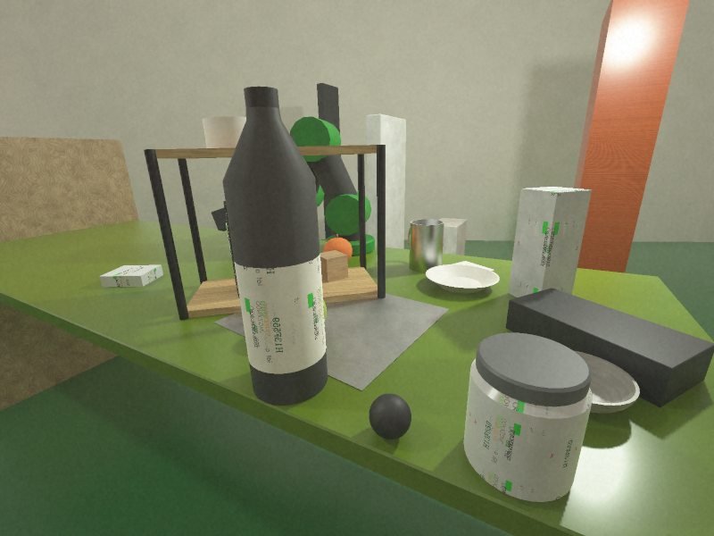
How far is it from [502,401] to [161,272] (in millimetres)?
785

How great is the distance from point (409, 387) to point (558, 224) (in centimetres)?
35.7

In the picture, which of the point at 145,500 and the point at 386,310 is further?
the point at 145,500

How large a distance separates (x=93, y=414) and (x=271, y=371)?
129.8 cm

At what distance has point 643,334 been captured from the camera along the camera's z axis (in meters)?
0.390

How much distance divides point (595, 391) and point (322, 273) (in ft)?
1.570

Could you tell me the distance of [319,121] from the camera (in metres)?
0.815

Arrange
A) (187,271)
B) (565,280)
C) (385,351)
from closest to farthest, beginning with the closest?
(385,351)
(565,280)
(187,271)

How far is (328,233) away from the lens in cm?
271.7

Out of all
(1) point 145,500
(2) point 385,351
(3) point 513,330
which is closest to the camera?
(2) point 385,351

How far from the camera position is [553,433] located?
0.228 meters

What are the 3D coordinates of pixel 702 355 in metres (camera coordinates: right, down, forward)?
(0.368, 0.092, 0.356)

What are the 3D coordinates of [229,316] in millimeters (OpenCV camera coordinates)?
(-216, 83, 569)

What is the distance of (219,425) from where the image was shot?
114.6 cm

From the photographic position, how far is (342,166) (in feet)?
2.889

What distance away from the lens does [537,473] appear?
9.45 inches

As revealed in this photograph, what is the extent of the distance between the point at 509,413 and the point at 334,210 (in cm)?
70.9

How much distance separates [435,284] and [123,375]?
56.71 inches

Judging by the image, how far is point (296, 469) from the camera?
0.976 m

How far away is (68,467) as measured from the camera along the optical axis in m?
1.002

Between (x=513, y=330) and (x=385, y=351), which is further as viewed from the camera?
(x=513, y=330)

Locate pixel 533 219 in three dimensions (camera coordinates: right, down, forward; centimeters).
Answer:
(29.3, -8.1, 55.7)

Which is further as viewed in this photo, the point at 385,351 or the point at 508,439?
the point at 385,351
